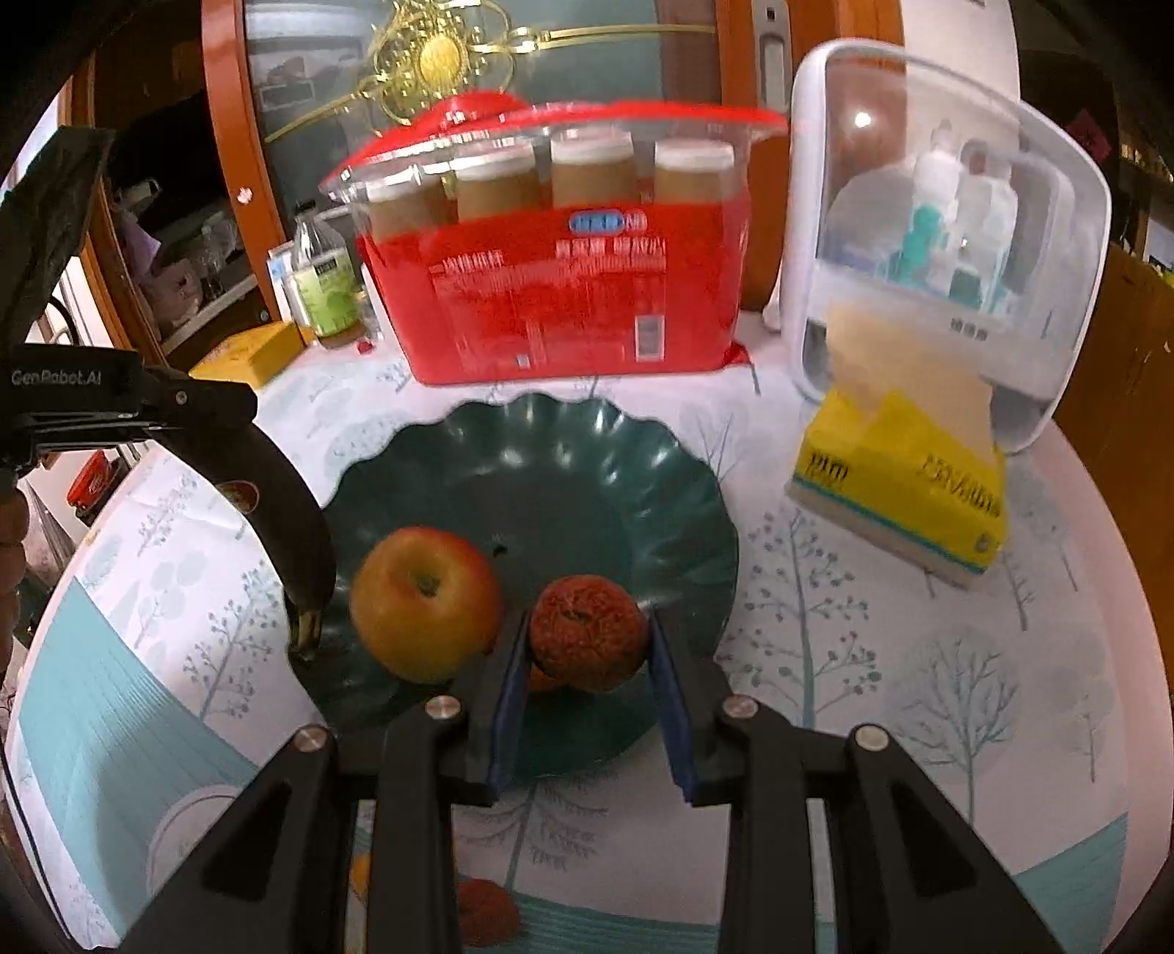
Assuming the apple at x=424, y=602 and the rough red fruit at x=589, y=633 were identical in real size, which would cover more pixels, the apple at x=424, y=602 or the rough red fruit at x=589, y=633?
the rough red fruit
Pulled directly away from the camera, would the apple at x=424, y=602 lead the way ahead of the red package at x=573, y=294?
no
